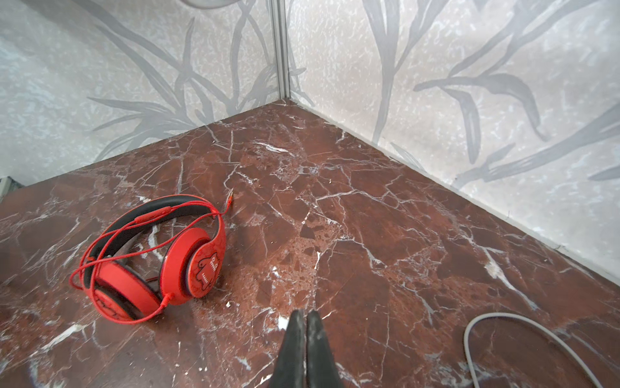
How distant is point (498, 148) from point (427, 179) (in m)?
0.11

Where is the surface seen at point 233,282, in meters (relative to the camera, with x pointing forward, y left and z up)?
(0.305, 0.095, -0.113)

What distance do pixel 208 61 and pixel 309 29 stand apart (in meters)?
0.29

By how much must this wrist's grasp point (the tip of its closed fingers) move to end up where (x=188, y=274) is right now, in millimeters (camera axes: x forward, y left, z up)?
(147, 125, -32)

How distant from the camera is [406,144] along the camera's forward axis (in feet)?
1.62

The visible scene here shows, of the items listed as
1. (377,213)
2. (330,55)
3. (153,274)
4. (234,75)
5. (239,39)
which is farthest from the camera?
(234,75)

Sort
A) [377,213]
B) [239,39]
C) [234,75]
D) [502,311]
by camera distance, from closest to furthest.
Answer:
[502,311]
[377,213]
[239,39]
[234,75]

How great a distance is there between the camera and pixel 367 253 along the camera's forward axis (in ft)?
1.08

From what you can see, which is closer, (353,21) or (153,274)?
(153,274)

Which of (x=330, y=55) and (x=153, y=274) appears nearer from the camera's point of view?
(x=153, y=274)

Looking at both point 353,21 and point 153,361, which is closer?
point 153,361

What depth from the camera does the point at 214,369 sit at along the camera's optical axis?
0.24m

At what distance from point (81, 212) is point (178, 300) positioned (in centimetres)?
32.2

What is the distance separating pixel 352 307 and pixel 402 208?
0.19 metres

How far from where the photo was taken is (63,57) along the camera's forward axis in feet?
1.48

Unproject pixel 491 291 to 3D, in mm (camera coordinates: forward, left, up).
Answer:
(284, -248, -117)

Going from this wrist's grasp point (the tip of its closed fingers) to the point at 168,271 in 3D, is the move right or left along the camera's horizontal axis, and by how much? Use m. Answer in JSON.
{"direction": "left", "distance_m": 0.143}

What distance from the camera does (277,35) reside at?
664 mm

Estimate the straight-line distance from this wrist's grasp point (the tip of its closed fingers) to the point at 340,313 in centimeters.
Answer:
20.5

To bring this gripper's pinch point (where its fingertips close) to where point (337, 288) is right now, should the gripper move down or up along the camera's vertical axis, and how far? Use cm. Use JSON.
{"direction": "down", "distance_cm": 6.7}

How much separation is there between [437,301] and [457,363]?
2.41 inches

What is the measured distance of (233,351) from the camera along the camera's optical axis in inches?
9.80

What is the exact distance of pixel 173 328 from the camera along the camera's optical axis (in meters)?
0.27

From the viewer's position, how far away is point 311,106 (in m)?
0.71

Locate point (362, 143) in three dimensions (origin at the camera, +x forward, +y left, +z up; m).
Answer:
(0.532, -0.147, 0.118)

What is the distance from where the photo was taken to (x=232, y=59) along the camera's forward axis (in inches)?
25.16

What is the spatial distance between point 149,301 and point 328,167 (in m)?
0.36
